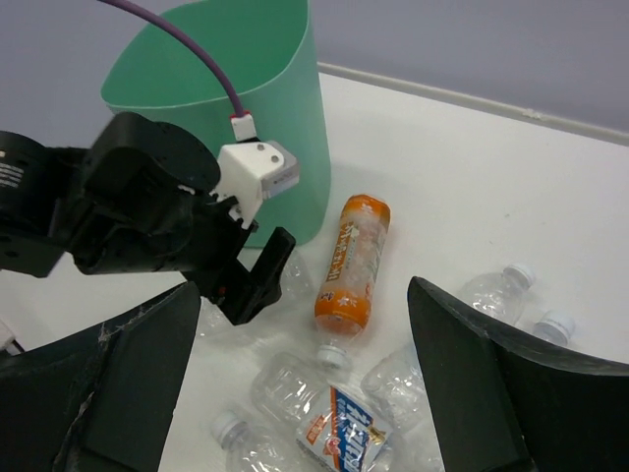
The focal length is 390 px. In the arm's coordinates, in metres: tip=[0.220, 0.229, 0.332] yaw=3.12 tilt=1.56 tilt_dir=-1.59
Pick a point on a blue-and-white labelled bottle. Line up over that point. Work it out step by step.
Blue-and-white labelled bottle: at (339, 428)
Where the gripper would land: (365, 436)
Gap right in the image ~ -0.022 m
Gap up in the image ~ 0.009 m
Image right, in the arm's axes = (cos(yaw), sin(yaw)) = (cos(3.12), sin(3.12)) = (-1.000, 0.022)
Image up, in the arm's axes = (-sin(yaw), cos(yaw)) = (-0.022, -1.000)
Move = gap right * image right + gap up * image up = -0.022 * (-1.000, 0.022) + 0.009 * (-0.022, -1.000) = (0.022, -0.009) m
Goal = tip + move = (0.220, 0.229) + (0.022, -0.009) = (0.242, 0.220) m
Distance to move = sqrt(0.022**2 + (-0.009)**2) = 0.024 m
Lined up before the move (within 0.02 m)? 0.024 >= 0.02, so no
